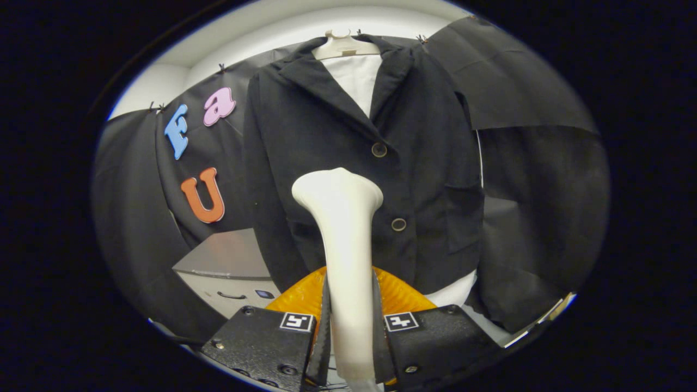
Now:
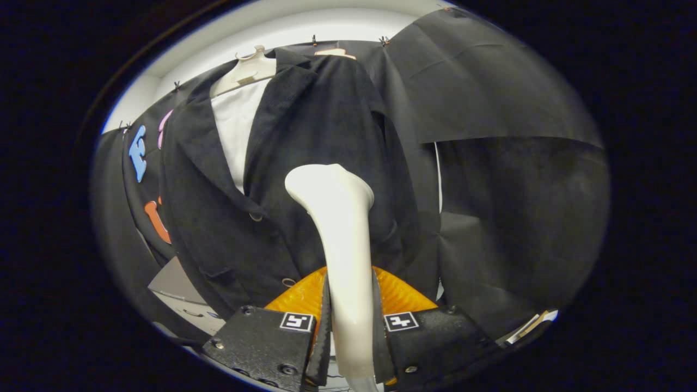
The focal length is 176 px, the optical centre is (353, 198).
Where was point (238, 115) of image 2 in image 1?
[354, 75]
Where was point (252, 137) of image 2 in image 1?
[375, 94]
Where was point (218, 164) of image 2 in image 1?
[351, 105]
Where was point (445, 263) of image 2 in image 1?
[484, 247]
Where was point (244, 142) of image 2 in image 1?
[368, 97]
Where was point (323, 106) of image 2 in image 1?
[426, 83]
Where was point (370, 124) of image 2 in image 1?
[458, 101]
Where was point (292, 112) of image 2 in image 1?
[406, 82]
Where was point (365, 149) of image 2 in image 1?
[459, 117]
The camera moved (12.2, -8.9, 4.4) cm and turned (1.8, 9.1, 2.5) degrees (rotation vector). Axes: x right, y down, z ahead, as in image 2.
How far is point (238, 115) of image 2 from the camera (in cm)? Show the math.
Match in image 1: (354, 75)
Lens distortion: too large to triangulate
Depth ≈ 18.4 cm
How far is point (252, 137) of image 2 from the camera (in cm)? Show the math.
Match in image 1: (375, 94)
Lens distortion: too large to triangulate
Depth ≈ 18.2 cm
